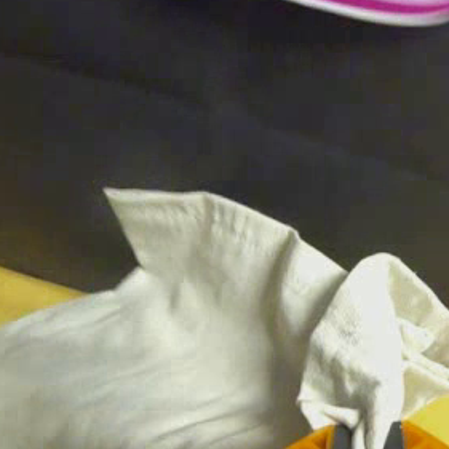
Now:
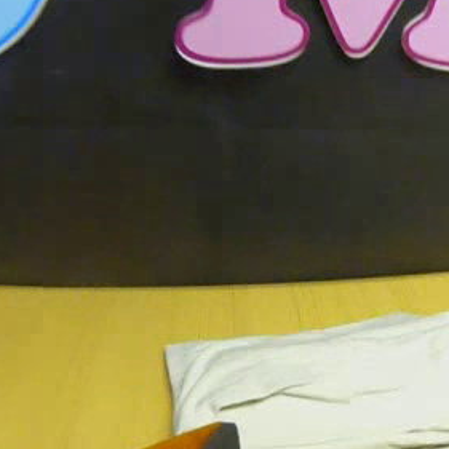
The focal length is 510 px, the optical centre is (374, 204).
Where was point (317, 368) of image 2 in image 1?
out of view
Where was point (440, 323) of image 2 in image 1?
out of view
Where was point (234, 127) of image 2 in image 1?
[244, 120]
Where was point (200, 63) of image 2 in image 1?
out of view
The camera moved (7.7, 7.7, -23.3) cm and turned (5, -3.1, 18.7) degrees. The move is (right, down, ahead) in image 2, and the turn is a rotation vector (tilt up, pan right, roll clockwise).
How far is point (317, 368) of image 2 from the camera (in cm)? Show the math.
Match in image 1: out of view, so can't triangulate
Depth by eye ~ 45.0 cm
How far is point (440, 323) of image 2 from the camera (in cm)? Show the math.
Match in image 1: out of view, so can't triangulate
Depth by eye ~ 53.4 cm
